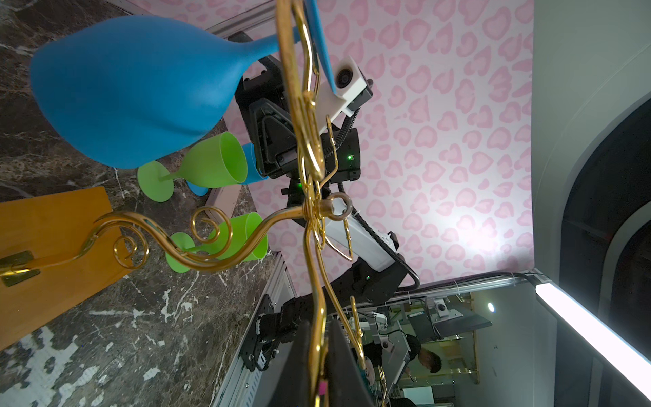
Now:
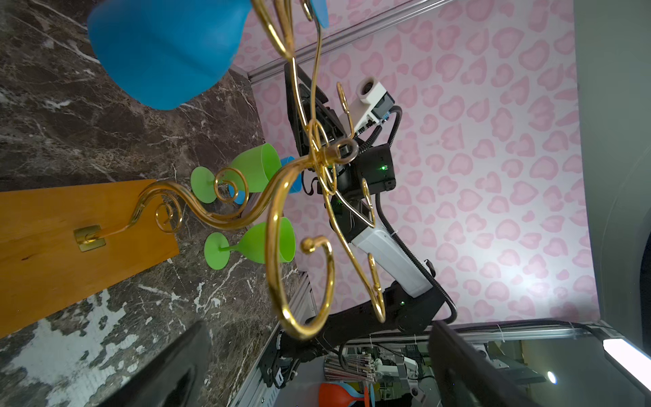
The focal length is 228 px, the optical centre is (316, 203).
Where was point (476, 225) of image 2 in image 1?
[439, 195]
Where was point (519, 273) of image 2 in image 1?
[474, 236]
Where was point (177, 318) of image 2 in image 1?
[143, 334]
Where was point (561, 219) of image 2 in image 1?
[511, 185]
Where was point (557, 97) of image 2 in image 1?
[514, 68]
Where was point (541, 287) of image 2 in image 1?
[491, 246]
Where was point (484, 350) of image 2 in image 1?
[443, 303]
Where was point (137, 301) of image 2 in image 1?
[91, 329]
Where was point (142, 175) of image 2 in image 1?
[72, 183]
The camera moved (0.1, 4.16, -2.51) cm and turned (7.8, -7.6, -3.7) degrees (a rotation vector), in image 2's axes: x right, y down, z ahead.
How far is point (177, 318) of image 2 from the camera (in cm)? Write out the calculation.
Match in image 1: (143, 334)
Lens distortion: small, but non-square pixels can throw off triangulation
Estimated depth ~ 38.0 cm
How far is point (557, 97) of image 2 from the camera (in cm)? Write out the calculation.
Match in image 1: (514, 68)
Lens distortion: small, but non-square pixels can throw off triangulation
Estimated depth ~ 65.5 cm
